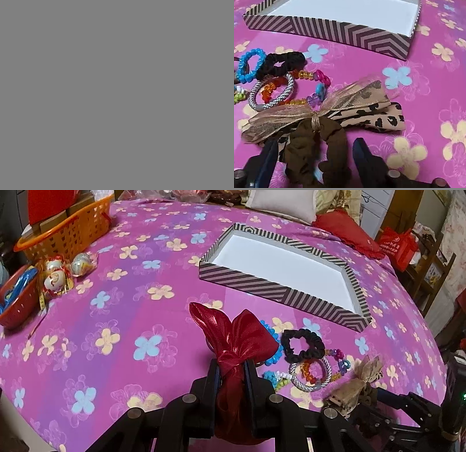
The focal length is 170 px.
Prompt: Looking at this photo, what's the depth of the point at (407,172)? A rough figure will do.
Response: 5 inches

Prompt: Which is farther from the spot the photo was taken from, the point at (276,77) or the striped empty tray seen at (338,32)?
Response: the striped empty tray seen at (338,32)

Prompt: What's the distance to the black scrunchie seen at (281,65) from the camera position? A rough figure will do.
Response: 7 inches

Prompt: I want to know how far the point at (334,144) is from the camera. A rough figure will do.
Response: 5 inches

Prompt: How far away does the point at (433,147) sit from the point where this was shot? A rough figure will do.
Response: 5 inches

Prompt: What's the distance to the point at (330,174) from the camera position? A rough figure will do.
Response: 4 inches

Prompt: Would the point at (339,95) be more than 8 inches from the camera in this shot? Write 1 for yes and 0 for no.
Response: 0

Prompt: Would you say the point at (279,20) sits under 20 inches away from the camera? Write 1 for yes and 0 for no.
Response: 1

